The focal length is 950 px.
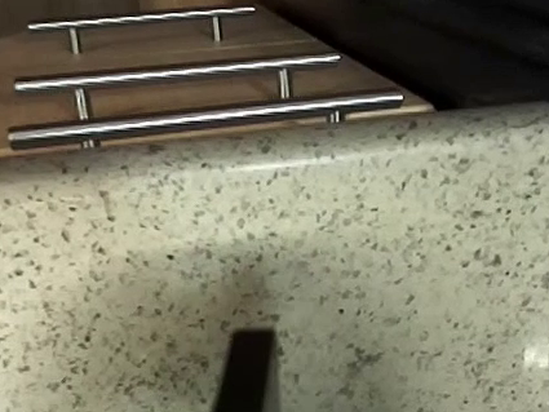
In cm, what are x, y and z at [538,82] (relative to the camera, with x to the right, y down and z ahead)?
(13.5, -6.3, 47.8)

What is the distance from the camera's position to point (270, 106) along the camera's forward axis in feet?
1.663

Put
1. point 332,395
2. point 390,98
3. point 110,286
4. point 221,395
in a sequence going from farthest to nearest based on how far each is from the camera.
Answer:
point 390,98
point 332,395
point 110,286
point 221,395

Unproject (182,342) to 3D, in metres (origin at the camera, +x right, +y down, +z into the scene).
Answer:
(-0.042, 0.064, 0.440)

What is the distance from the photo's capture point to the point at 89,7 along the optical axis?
123.2 cm

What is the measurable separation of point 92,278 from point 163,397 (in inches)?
2.69

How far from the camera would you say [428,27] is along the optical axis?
2.056ft

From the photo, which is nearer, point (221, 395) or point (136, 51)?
point (221, 395)

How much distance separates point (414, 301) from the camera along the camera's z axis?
459mm

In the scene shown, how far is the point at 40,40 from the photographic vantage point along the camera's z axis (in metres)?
0.962

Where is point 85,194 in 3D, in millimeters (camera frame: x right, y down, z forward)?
(-79, -4, 411)

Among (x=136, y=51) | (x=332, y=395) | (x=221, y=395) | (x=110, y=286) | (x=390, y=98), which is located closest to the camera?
(x=221, y=395)

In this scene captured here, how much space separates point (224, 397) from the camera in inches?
5.17

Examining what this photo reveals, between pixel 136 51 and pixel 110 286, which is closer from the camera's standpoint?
pixel 110 286

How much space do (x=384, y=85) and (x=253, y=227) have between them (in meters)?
0.237

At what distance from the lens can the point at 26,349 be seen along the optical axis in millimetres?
426

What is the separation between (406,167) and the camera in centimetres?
43.7

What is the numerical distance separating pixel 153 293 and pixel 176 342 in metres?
0.027

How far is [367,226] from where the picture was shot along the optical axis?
0.442 metres

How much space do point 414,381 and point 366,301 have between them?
2.13 inches

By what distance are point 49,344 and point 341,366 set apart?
0.451 feet

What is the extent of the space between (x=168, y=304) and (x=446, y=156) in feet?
0.475
